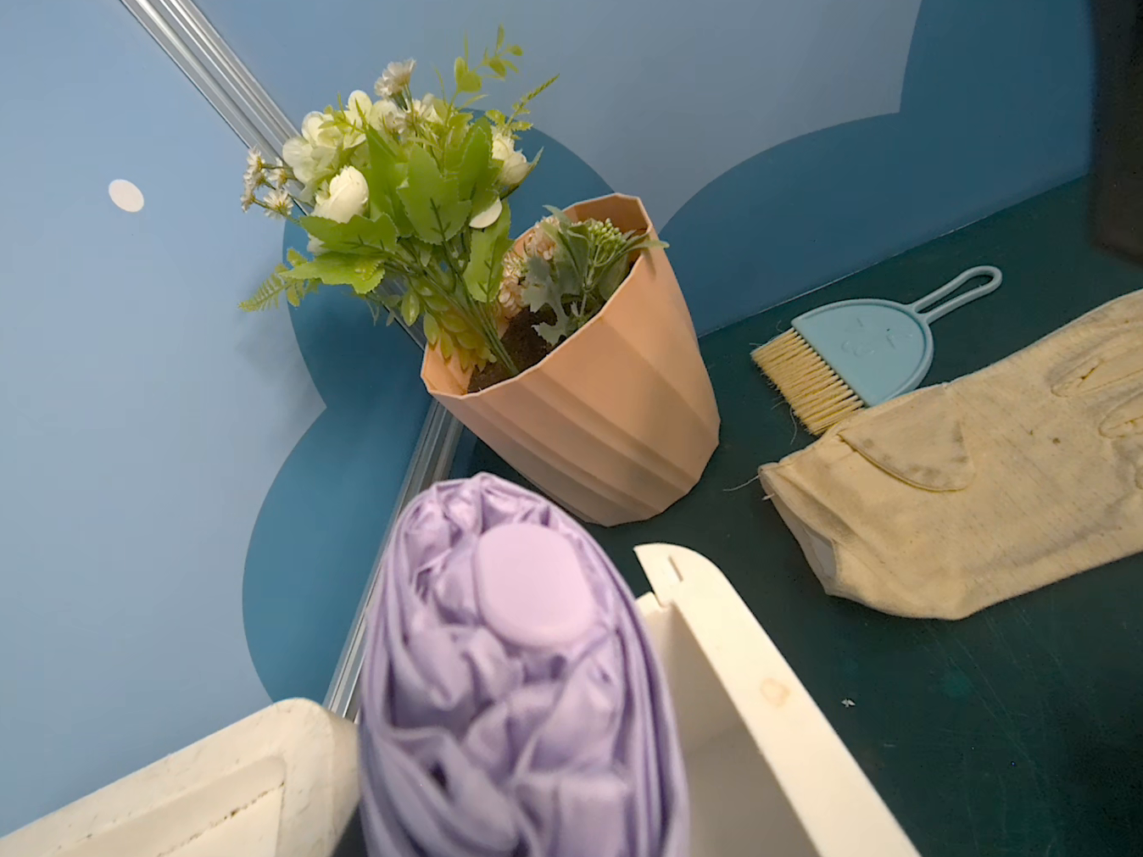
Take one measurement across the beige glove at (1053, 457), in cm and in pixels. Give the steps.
True size: about 13.3 cm
Endpoints: (1017, 352), (1092, 567)
Size in the image = sqrt((1092 - 1017)^2 + (567 - 352)^2) = 228 px
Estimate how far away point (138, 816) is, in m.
0.168
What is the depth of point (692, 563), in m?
0.152
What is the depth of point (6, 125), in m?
0.375
